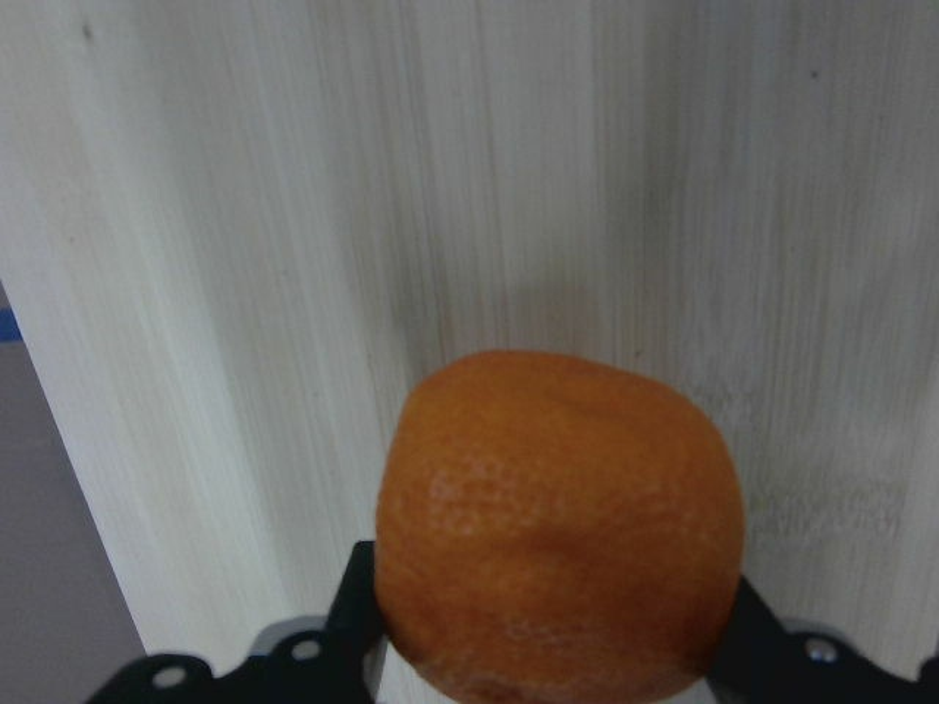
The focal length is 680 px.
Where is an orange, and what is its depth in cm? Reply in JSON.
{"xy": [559, 543], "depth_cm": 11.1}
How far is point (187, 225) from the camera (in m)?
0.16
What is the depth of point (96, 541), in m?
0.22
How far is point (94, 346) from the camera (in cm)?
18.0
